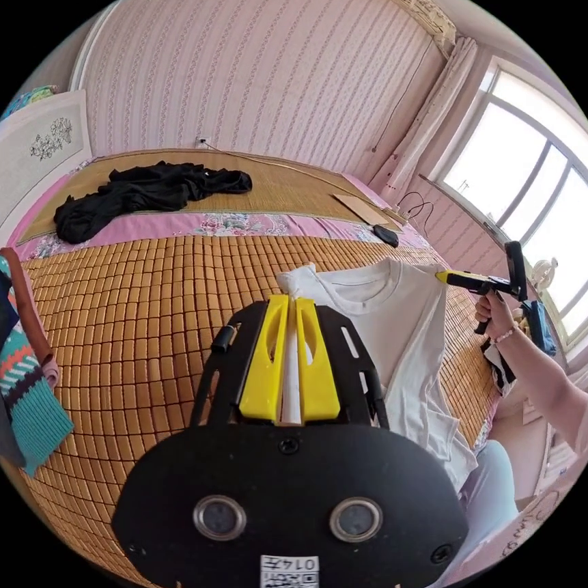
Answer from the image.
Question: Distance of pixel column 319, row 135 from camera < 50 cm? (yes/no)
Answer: no

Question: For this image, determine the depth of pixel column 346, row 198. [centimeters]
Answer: 99.2 cm

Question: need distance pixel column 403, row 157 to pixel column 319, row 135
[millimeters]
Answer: 798 mm

